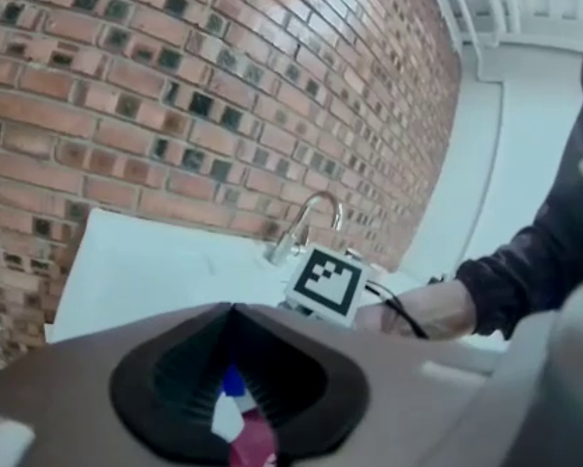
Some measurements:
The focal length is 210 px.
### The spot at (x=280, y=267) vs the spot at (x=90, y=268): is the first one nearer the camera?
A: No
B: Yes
A

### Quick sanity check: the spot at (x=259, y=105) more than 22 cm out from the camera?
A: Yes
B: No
A

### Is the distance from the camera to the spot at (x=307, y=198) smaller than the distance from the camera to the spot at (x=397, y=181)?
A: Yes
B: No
A

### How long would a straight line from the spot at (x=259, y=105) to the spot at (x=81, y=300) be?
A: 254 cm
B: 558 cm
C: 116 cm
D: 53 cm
D

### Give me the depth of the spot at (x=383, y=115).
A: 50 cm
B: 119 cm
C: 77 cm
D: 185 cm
C

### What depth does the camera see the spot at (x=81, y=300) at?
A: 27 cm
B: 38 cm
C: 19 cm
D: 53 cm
C

